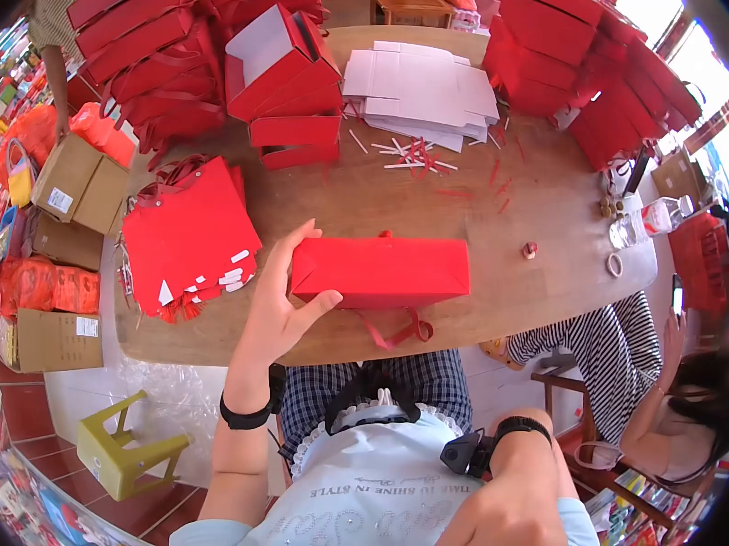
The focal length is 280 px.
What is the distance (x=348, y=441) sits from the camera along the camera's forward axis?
0.334m

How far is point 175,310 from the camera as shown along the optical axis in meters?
0.378

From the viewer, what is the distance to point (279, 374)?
0.328 m

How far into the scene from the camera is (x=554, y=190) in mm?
451

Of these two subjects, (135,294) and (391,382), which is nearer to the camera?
(135,294)

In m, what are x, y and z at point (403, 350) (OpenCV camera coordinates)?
(0.054, 0.106, 0.373)

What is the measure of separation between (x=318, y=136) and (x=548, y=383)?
4.205ft

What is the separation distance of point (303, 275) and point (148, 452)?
1.104 meters

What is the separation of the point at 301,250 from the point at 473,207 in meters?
0.302

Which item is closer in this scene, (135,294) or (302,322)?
(302,322)

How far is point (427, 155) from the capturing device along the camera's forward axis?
443 mm

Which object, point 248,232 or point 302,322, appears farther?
point 248,232

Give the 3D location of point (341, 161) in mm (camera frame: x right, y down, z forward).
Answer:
(-37, -185, 439)

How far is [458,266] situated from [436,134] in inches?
12.07

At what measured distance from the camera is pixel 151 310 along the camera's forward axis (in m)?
0.372

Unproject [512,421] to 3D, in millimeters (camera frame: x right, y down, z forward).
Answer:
(140, 137, 208)

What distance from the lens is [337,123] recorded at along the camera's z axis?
35.9 cm

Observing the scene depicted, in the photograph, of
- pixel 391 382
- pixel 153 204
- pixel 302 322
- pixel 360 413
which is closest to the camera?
pixel 302 322

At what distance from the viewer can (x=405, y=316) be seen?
1.283ft

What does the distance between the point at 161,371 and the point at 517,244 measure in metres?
1.420

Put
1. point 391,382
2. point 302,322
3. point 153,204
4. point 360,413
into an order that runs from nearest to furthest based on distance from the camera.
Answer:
1. point 302,322
2. point 153,204
3. point 360,413
4. point 391,382

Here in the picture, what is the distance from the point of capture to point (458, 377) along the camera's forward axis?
1.824 feet

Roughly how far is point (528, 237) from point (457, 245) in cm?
24.2
